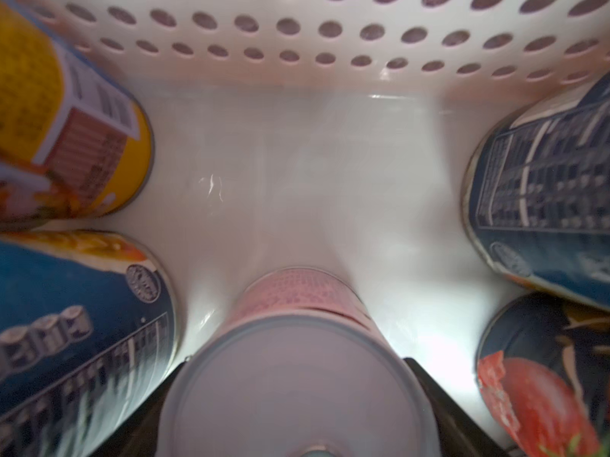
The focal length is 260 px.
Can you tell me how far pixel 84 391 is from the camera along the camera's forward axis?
0.066m

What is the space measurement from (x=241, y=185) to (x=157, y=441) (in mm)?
94

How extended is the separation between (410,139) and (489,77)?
0.036 metres

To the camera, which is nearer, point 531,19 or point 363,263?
point 531,19

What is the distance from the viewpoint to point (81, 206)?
0.323 ft

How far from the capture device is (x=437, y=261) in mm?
130

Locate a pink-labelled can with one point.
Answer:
[300, 301]

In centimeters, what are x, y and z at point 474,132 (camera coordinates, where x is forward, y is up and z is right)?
(12.7, 4.4, 8.2)

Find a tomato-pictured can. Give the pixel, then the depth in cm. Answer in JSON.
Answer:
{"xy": [551, 395], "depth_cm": 9.6}

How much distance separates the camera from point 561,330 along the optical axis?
105 millimetres

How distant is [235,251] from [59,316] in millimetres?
70

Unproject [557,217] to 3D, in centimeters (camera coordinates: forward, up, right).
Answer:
(8.3, 0.3, 7.9)

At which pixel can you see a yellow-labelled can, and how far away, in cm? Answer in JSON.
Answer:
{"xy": [31, 99], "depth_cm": 6.6}

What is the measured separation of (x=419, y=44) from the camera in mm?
94

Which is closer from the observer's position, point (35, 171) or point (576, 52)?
point (35, 171)

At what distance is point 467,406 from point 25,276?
0.607 feet

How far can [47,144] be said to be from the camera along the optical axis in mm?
74

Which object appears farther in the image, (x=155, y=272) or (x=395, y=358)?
(x=155, y=272)

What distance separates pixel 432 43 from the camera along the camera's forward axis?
93mm

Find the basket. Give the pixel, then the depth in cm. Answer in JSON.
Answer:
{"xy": [289, 43], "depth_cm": 9.8}

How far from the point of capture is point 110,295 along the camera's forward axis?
8.2 centimetres
